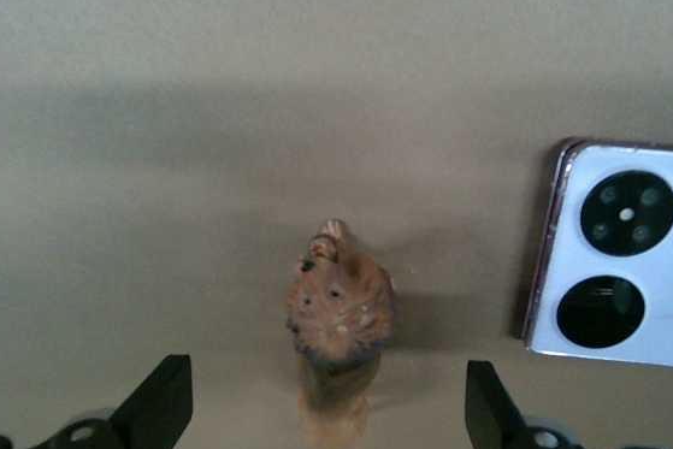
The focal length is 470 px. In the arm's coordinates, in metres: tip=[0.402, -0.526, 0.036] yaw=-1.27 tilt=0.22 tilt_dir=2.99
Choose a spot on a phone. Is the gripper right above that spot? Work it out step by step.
Phone: pixel (632, 260)
Spot straight below the gripper: (329, 387)
Offset right in the image: about 0.106 m
Offset up in the image: about 0.041 m
Image right, in the arm's axes = (cos(yaw), sin(yaw)) = (cos(-1.27), sin(-1.27)) = (0.296, -0.955)
Image up, in the arm's axes = (-sin(yaw), cos(yaw)) = (0.955, 0.296)
Move = offset right * image right + offset up * image up = 0.106 * (0.296, -0.955) + 0.041 * (0.955, 0.296) = (0.071, -0.089) m
New position = tip + move = (0.402, -0.526) + (0.071, -0.089) = (0.473, -0.615) m
Distance to move = sqrt(0.071^2 + (-0.089)^2) = 0.114 m
Lined up (within 0.02 m)? 0.114 >= 0.02, so no
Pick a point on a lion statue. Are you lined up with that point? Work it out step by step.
Lion statue: pixel (337, 332)
Spot straight below the gripper: (329, 387)
Offset right in the image: about 0.007 m
Offset up in the image: about 0.032 m
Image right, in the arm's axes = (cos(yaw), sin(yaw)) = (cos(-1.27), sin(-1.27)) = (0.296, -0.955)
Image up, in the arm's axes = (-sin(yaw), cos(yaw)) = (0.955, 0.296)
Move = offset right * image right + offset up * image up = 0.007 * (0.296, -0.955) + 0.032 * (0.955, 0.296) = (0.033, 0.003) m
New position = tip + move = (0.402, -0.526) + (0.033, 0.003) = (0.435, -0.523) m
Distance to move = sqrt(0.033^2 + 0.003^2) = 0.033 m
Lined up (within 0.02 m)? 0.033 >= 0.02, so no
